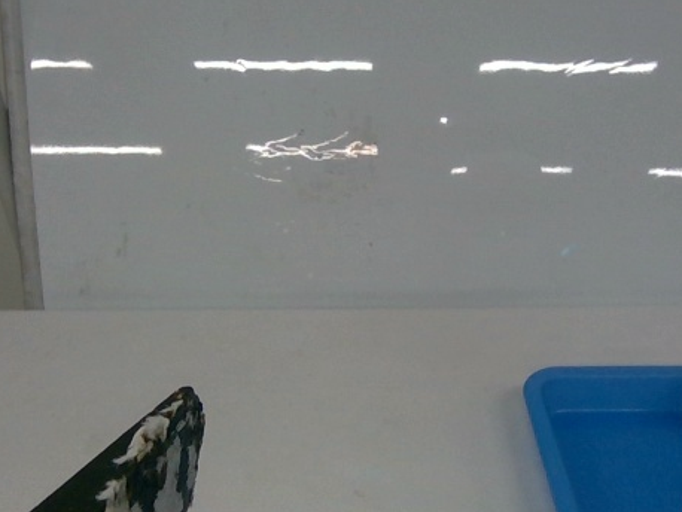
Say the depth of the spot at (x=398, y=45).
60.3 centimetres

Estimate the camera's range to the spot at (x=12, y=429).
50.7 centimetres

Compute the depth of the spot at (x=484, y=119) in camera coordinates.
61.5 centimetres

